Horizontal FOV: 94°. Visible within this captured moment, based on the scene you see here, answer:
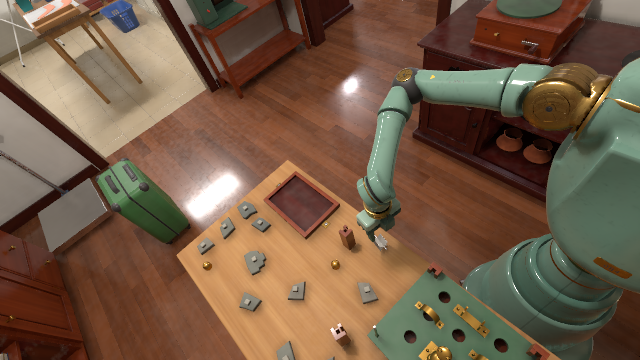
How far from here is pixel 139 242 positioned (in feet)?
7.03

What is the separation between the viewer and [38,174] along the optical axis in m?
2.35

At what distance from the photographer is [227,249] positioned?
3.460ft

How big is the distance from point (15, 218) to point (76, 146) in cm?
74.3

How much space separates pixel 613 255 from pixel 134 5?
6.71 m

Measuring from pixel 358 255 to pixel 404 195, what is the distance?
1078mm

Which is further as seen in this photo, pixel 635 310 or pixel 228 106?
pixel 228 106

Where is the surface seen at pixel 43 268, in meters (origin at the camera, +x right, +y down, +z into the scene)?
(-1.749, 0.560, 1.906)

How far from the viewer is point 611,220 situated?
0.58 metres

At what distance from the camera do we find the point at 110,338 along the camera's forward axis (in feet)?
5.81

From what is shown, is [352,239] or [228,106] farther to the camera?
[228,106]

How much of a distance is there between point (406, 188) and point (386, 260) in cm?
111.4

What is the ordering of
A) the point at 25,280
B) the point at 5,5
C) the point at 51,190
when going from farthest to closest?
the point at 5,5 > the point at 51,190 > the point at 25,280

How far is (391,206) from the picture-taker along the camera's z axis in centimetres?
72.9

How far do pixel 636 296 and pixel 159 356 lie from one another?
2381mm

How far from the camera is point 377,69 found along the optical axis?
2749 millimetres

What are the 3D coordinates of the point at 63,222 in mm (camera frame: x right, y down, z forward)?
(-1961, 325, 2305)

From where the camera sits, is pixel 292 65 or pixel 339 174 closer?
pixel 339 174

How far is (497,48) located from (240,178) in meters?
1.80

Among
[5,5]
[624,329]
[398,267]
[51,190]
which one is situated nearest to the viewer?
[398,267]

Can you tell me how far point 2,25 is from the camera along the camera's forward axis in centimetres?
460.4

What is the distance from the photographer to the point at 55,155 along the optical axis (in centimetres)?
242.5

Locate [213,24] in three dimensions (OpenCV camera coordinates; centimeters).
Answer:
(-89.3, -130.4, 252.7)
